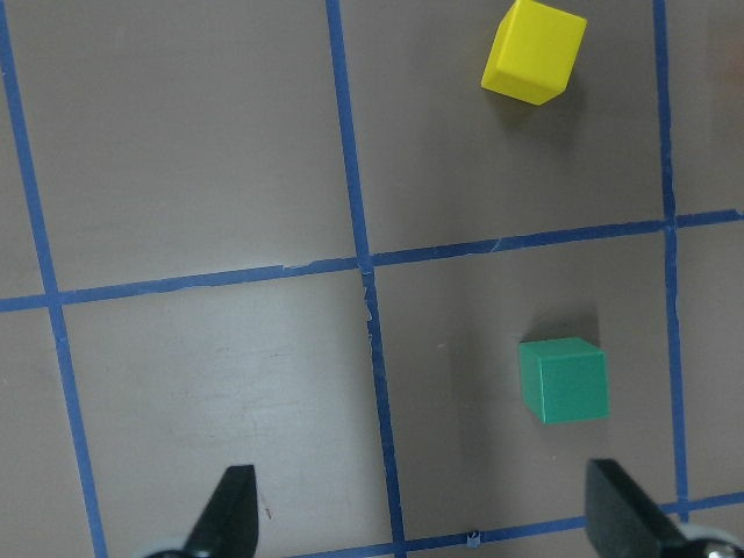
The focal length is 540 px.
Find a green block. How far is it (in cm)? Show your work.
Position in the image: (564, 371)
Edges: (522, 385), (605, 376)
Size in the image = sqrt((605 - 522)**2 + (385 - 376)**2) = 83 px
Real size ~ 6.2 cm
Depth = focal length * real size / size in the image = 540 * 6.2 / 83 = 40.3 cm
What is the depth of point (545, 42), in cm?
35.9
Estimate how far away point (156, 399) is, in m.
0.429
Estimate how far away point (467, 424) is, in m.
0.441
